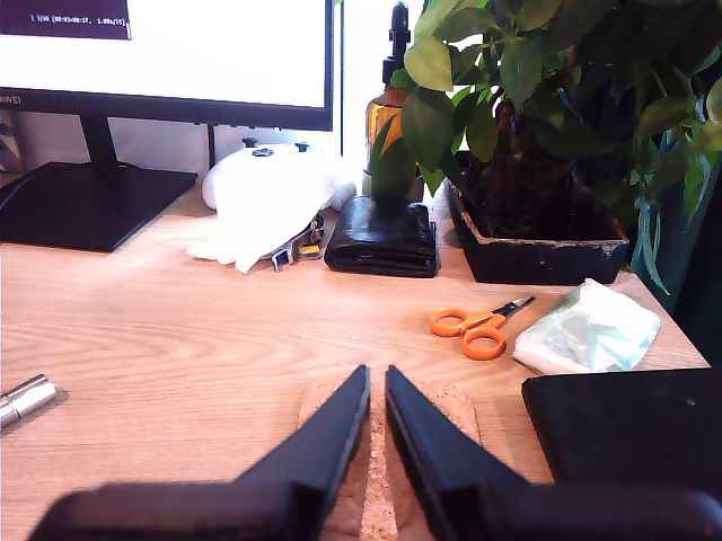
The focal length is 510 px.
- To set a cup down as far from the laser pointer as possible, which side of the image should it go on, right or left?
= right
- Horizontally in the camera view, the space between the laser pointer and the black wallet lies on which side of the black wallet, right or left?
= left
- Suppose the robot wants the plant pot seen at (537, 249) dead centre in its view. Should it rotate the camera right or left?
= right
